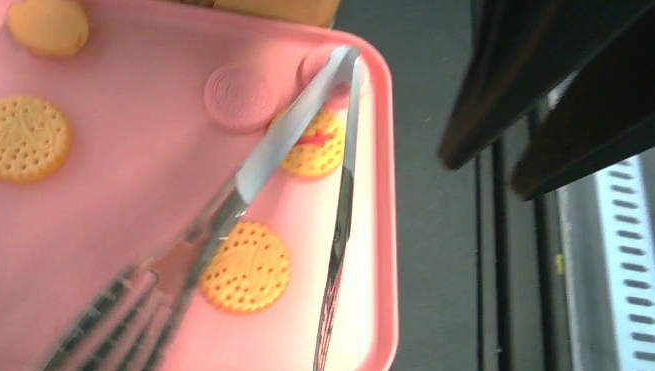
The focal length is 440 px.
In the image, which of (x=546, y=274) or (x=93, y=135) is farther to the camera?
(x=546, y=274)

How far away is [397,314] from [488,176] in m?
0.113

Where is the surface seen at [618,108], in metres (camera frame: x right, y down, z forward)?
(0.061, -0.016, 0.094)

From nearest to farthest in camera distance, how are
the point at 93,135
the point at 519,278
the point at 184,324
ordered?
1. the point at 184,324
2. the point at 93,135
3. the point at 519,278

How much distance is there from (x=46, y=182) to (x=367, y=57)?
204 millimetres

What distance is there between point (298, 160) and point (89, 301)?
0.131m

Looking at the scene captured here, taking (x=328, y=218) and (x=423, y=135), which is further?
(x=423, y=135)

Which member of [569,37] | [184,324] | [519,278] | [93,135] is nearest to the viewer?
[569,37]

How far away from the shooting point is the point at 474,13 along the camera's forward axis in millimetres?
339

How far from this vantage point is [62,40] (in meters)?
0.235

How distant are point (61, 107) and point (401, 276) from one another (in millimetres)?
213

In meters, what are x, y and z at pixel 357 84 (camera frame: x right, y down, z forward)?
(0.018, -0.063, 0.276)

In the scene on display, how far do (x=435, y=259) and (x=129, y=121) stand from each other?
0.636 ft

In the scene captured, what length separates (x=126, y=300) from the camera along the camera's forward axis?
20.9cm

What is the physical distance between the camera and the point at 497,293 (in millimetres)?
263

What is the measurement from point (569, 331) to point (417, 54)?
20.2cm

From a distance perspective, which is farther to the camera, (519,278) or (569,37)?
(519,278)

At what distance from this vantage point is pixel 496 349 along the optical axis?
0.250m

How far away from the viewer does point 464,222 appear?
273 mm

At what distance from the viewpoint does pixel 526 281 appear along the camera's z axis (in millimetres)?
269

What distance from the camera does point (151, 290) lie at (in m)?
0.213

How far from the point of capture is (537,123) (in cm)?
31.5

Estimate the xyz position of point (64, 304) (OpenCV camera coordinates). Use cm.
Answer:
(-12.7, 5.7, 20.1)
